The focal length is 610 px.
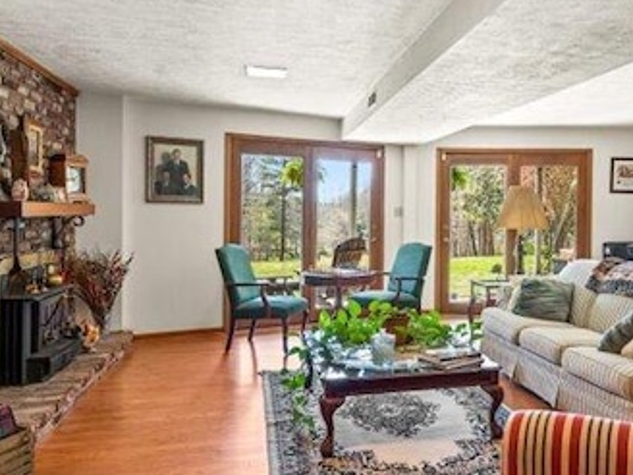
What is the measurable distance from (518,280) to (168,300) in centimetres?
347

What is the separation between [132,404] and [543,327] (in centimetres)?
277

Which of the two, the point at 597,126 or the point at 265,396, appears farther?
the point at 597,126

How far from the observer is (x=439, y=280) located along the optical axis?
7305 millimetres

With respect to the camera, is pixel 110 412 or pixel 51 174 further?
pixel 51 174

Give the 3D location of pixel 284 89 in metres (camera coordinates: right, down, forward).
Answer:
(-0.24, -1.26, 5.25)

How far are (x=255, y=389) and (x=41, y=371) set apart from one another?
137cm

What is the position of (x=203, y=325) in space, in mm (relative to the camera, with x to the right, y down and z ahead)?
(-1097, 881, 6515)

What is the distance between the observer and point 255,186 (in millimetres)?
6615

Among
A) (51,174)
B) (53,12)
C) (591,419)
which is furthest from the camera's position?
(51,174)

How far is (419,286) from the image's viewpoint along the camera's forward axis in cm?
577

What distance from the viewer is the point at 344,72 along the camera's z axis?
4537 mm

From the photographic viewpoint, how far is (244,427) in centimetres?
368

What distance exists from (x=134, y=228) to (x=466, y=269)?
3.71 metres

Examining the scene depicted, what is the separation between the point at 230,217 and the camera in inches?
256

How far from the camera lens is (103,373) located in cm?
490

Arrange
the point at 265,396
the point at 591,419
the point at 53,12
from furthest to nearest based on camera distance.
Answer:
the point at 265,396, the point at 53,12, the point at 591,419

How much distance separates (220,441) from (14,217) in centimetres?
188

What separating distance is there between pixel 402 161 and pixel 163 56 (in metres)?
3.44

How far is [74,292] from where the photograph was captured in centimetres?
539

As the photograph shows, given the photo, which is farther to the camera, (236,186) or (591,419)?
(236,186)

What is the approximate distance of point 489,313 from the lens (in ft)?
15.4

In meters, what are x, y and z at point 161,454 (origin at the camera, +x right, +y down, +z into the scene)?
(-0.77, 1.11, 3.35)
